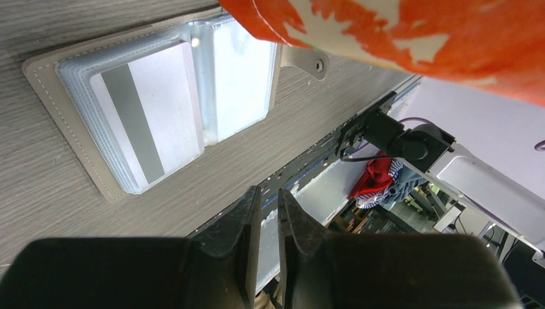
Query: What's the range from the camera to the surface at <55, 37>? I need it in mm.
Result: 114 millimeters
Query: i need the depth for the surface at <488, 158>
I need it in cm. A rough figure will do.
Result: 71 centimeters
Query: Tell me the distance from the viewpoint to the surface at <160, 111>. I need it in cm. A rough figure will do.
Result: 16 centimeters
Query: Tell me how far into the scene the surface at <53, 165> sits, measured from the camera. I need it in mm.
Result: 146 millimeters
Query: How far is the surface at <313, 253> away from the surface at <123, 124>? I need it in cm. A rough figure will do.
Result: 14 centimeters
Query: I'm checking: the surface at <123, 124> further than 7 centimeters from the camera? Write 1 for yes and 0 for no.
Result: 1
